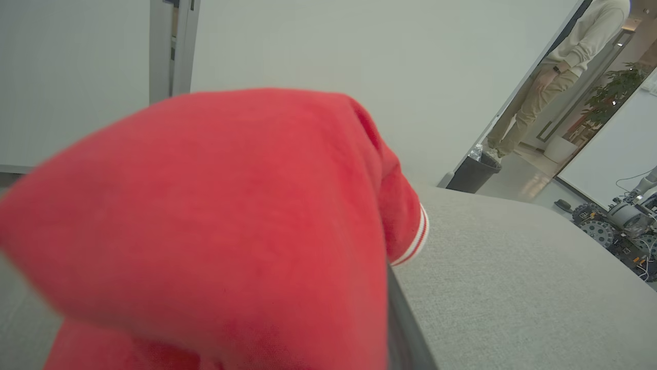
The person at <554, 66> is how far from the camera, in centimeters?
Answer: ~162.6 centimeters
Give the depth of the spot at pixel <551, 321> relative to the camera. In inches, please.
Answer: ~11.1 inches
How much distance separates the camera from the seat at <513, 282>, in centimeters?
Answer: ~31.6 centimeters
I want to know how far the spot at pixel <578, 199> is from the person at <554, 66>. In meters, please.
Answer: ~1.657 meters
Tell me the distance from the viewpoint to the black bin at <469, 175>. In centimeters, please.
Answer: ~109.2 centimeters
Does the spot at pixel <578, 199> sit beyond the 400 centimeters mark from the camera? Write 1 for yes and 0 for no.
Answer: 0
